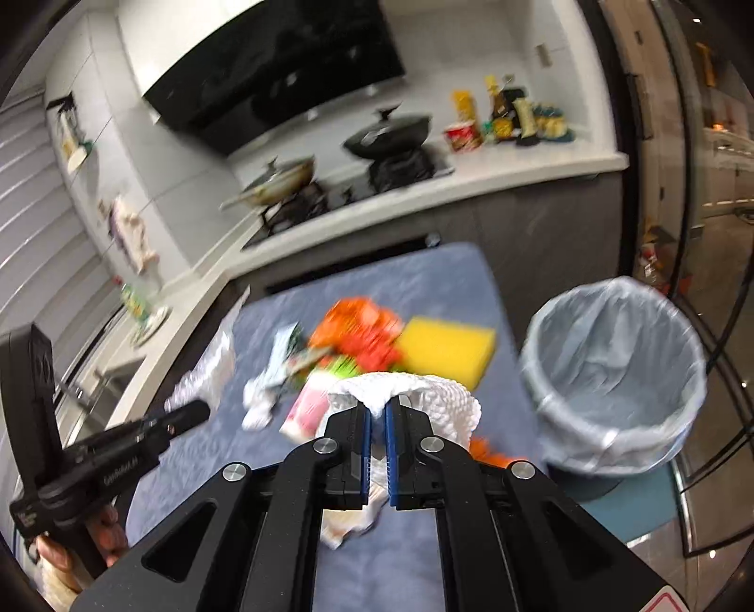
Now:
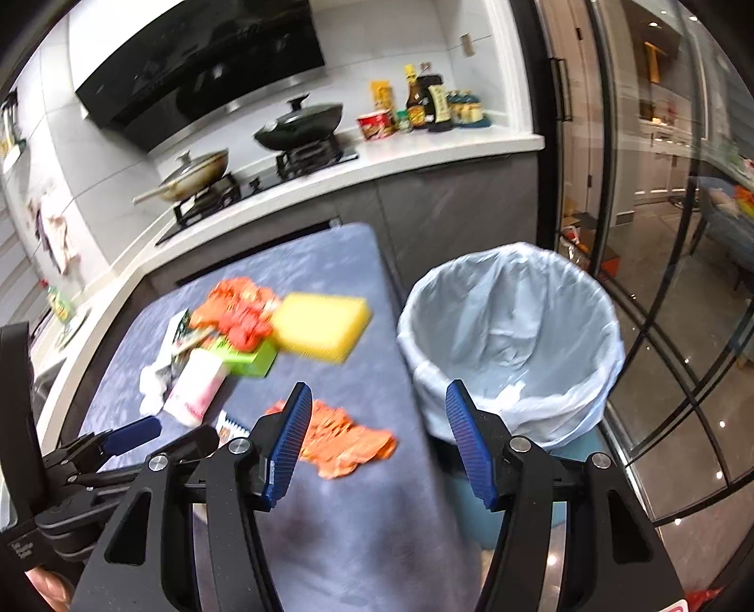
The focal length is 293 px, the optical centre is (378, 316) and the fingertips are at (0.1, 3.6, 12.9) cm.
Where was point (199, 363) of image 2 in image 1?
[319, 383]
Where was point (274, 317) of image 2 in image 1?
[400, 342]
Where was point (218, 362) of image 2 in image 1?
[339, 383]
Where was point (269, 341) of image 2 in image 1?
[398, 367]
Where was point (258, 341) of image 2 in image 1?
[387, 367]
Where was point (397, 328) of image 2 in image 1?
[519, 358]
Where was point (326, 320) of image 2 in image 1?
[457, 350]
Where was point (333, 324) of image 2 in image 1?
[464, 354]
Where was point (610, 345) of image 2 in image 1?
[697, 382]
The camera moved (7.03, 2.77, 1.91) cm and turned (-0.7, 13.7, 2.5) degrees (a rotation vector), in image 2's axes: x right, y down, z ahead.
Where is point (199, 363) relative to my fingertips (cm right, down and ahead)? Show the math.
In image 1: (319, 383)
Lens distortion: too large to triangulate
Depth by eye: about 28.7 cm
Right of the camera: about -20.6 cm
Down from the camera: about 5.3 cm
Offset = (right, down, depth) - fingertips = (-20.6, 5.3, 28.7) - (0.1, 3.6, 12.9) = (-20.7, 1.7, 15.8) cm
Between the fingers? no
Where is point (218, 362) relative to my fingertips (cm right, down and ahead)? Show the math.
In image 1: (339, 383)
Lens distortion: too large to triangulate
Depth by eye: about 29.3 cm
Right of the camera: about -18.1 cm
Down from the camera: about 5.1 cm
Offset = (right, down, depth) - fingertips = (-18.1, 5.1, 29.3) - (0.1, 3.6, 12.9) = (-18.2, 1.5, 16.4) cm
Between the fingers? no
